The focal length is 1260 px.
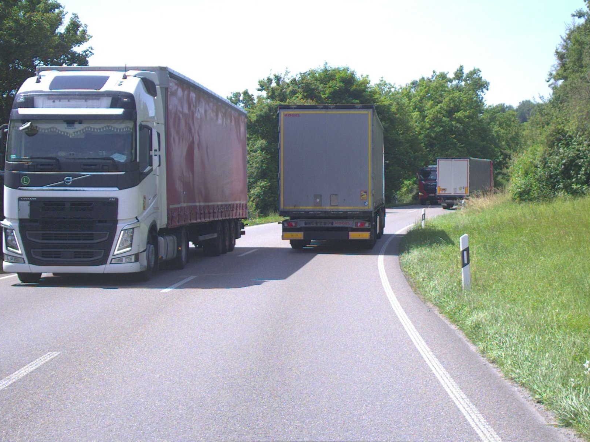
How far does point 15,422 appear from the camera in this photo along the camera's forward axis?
8619mm

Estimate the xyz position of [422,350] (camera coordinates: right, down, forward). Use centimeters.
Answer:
(129, 131, 1277)

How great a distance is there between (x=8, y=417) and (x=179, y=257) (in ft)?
52.9

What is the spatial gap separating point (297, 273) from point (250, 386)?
14.8 metres

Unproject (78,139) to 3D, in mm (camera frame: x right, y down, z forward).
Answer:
(-4093, -1539, 23930)

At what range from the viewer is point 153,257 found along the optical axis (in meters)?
22.7

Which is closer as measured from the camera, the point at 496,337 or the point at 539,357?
the point at 539,357

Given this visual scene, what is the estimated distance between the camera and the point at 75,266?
22791mm

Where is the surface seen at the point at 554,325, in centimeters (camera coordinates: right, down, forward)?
(278, 111, 1346)

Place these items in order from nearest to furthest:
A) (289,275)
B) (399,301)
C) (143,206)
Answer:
(399,301)
(143,206)
(289,275)

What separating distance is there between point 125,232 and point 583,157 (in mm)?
35162

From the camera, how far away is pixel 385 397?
976cm

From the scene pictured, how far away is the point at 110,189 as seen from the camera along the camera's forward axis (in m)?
22.7

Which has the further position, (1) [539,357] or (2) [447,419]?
(1) [539,357]

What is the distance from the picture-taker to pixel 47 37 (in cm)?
3167

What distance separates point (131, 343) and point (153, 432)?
5037mm

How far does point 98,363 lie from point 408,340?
3693mm

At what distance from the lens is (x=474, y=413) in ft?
29.8

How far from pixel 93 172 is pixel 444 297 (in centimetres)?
739

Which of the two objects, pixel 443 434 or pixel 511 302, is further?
pixel 511 302

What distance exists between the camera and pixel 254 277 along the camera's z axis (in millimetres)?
23992

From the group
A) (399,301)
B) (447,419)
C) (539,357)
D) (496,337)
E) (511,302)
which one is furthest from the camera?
(399,301)

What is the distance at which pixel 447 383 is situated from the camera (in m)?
10.5
